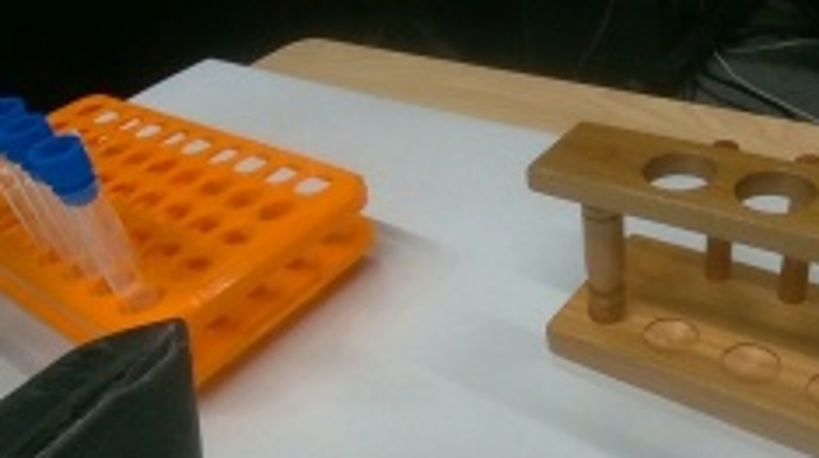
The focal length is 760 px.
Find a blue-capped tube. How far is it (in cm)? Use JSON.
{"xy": [61, 159], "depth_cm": 23.6}
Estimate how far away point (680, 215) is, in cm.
22.0
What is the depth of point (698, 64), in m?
1.817
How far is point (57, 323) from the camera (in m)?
0.338
